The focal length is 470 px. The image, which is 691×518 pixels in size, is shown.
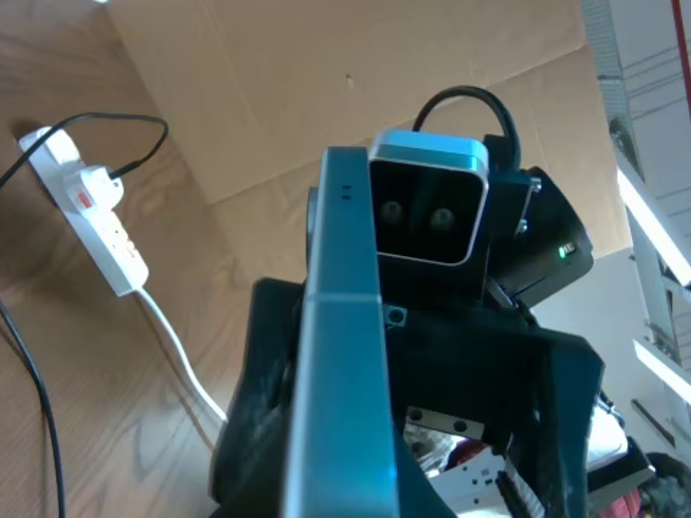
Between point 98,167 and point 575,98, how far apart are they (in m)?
0.804

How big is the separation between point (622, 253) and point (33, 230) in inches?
153.92

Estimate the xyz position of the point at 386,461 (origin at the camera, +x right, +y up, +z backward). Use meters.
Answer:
(0.005, -0.027, -0.062)

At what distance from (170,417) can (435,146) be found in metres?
0.528

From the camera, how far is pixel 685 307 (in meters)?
3.487

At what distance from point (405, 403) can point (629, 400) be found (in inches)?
184.82

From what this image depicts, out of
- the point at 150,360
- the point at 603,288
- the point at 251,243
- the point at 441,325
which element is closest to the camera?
the point at 441,325

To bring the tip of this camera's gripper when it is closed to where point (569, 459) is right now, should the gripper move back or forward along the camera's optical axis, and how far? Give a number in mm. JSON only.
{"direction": "forward", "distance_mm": 40}

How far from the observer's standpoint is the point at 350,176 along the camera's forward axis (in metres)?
0.129

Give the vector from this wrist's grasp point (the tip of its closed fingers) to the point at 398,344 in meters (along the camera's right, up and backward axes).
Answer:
(0.025, 0.000, -0.092)

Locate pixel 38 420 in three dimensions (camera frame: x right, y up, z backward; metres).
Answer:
(-0.262, -0.138, -0.387)

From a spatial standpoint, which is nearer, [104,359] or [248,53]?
[104,359]

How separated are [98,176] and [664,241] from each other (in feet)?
10.993

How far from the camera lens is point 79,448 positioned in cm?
41.9

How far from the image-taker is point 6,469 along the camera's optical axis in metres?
0.344

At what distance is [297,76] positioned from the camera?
2.820 feet

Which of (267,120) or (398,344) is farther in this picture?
(267,120)

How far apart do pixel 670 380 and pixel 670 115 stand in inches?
73.51

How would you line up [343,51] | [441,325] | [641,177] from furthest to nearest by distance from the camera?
[641,177]
[343,51]
[441,325]

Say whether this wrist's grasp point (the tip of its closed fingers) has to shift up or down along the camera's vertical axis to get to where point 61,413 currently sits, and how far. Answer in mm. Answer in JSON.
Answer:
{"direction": "down", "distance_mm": 107}

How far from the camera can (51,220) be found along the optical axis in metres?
0.493

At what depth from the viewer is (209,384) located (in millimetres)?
699

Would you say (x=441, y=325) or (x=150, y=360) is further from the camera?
(x=150, y=360)

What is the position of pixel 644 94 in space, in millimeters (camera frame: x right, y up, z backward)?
(1856, 1026, -2940)

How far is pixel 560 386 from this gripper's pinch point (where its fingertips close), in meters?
0.097

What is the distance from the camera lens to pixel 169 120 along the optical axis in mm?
898

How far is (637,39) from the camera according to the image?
2.830 m
